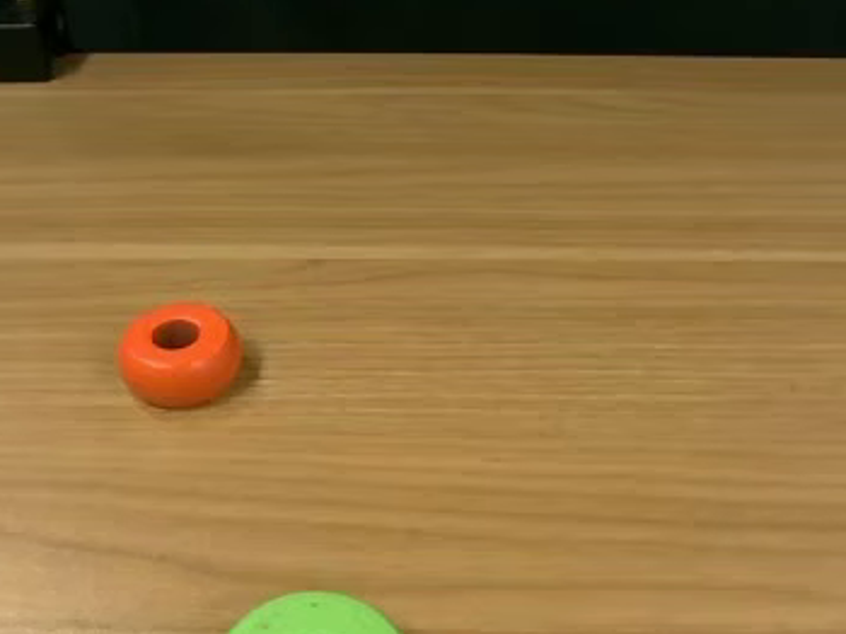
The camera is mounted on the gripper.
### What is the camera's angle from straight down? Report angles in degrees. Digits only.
54

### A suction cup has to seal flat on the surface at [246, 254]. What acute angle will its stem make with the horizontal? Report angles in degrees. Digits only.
90

